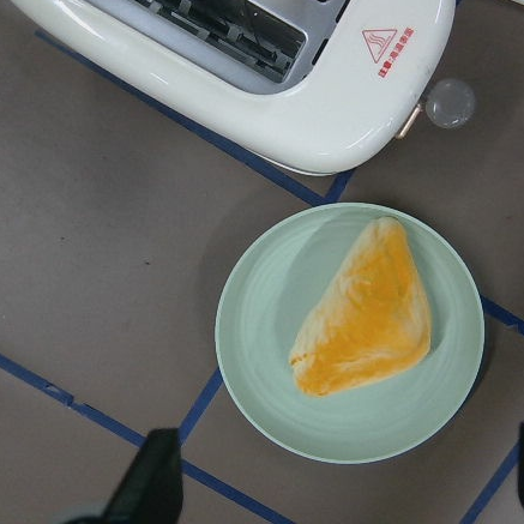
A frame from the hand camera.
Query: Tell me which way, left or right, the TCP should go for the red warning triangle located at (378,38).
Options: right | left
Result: right
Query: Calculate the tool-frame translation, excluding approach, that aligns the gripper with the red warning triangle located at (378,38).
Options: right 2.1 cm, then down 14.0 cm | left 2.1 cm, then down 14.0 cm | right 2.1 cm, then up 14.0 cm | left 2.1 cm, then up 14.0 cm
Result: right 2.1 cm, then up 14.0 cm
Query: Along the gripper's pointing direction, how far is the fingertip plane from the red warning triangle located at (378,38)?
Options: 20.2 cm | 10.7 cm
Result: 10.7 cm
